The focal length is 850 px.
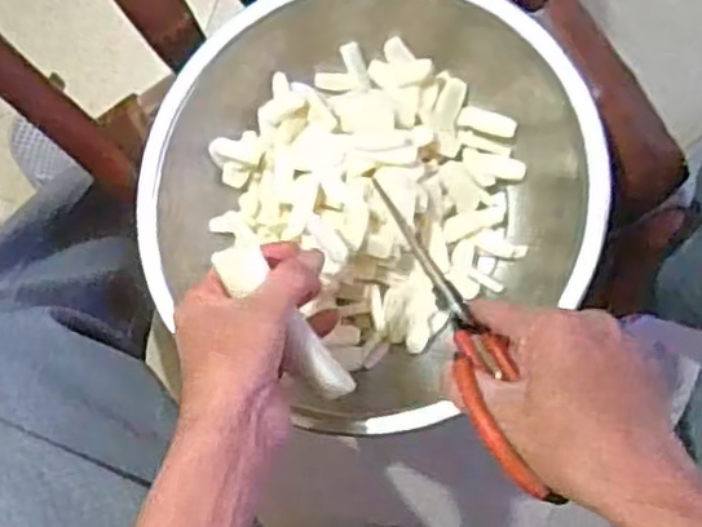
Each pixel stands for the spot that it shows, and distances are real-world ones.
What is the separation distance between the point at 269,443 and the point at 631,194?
378 millimetres

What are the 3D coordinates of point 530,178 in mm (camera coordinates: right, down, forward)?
(139, -65, 672)

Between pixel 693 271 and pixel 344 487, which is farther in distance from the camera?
pixel 344 487

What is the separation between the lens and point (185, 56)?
2.225 ft

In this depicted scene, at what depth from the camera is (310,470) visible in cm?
96.1

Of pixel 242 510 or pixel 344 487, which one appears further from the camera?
pixel 344 487

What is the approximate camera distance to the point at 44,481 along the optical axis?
477mm

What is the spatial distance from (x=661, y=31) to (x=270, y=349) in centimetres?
68.9

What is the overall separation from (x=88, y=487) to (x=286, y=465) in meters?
0.490

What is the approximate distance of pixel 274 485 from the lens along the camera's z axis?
0.951m

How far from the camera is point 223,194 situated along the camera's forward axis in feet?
2.325

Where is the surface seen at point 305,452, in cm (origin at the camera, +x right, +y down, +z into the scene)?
(-5.2, 21.7, 95.9)

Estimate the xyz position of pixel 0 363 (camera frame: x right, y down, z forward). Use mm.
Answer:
(-214, 61, 501)

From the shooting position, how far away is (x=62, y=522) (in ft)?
1.550

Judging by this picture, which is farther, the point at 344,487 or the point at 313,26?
the point at 344,487

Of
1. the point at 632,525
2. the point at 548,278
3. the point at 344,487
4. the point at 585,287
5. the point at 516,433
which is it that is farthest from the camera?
the point at 344,487

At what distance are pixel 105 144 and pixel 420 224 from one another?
247mm

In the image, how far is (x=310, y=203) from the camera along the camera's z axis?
2.125 feet

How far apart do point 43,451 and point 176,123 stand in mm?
292

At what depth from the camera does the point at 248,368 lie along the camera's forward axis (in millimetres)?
461

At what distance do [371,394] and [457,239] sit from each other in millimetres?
149

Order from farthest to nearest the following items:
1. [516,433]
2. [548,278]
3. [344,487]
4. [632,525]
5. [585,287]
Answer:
[344,487], [548,278], [585,287], [516,433], [632,525]

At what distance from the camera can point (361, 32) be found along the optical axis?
0.708 m
